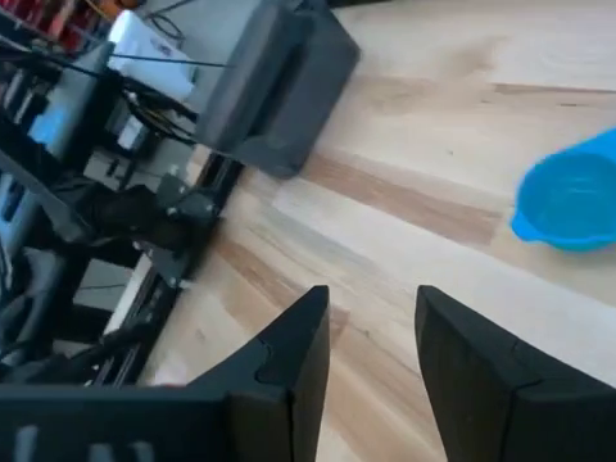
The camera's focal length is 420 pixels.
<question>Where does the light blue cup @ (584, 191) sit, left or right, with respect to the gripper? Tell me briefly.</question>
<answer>Right, that's it.</answer>
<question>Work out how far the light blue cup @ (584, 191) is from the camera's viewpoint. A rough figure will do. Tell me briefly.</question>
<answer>Close to 25 cm.</answer>
